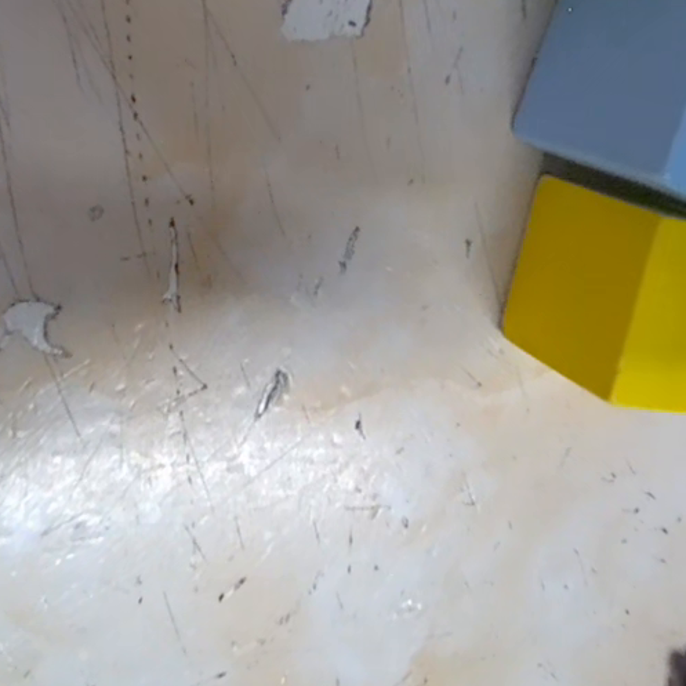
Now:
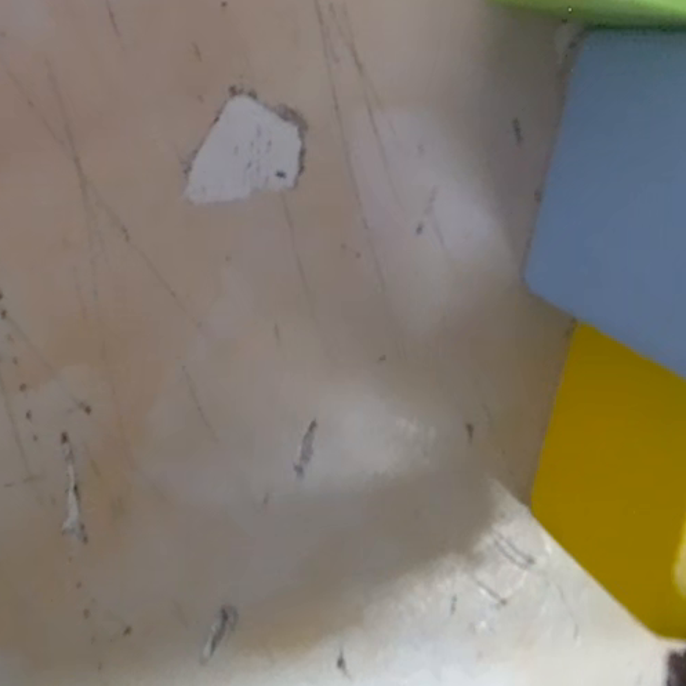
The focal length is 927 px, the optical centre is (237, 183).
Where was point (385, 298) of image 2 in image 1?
[417, 133]
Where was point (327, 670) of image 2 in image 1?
[348, 430]
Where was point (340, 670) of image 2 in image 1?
[357, 430]
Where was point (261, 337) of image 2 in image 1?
[324, 155]
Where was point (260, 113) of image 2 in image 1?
out of view
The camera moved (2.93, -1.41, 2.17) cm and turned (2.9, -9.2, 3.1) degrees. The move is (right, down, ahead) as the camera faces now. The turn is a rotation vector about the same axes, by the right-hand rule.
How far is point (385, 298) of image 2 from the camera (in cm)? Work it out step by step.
Same point in image 1: (417, 133)
Lens distortion: small, but non-square pixels can throw off triangulation
Depth by eye ≈ 10.4 cm
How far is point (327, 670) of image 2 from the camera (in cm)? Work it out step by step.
Same point in image 1: (348, 430)
Lens distortion: small, but non-square pixels can throw off triangulation
Depth by eye ≈ 11.0 cm
